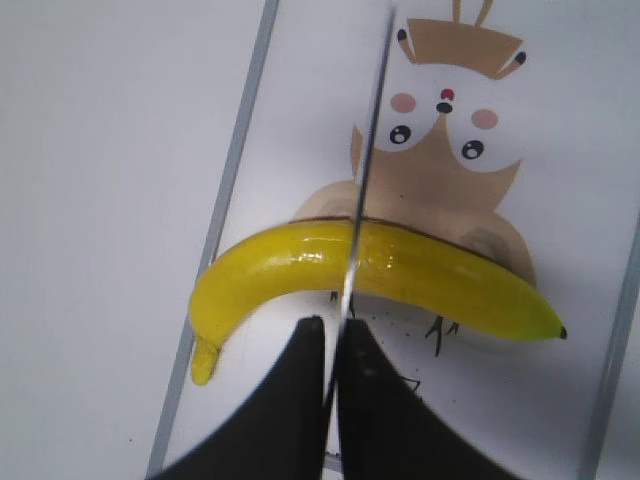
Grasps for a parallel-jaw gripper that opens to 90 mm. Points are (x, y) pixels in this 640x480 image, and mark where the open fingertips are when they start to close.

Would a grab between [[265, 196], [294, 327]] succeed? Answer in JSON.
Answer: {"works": true}

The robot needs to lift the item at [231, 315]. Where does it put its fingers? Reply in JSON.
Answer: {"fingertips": [[339, 192], [361, 316]]}

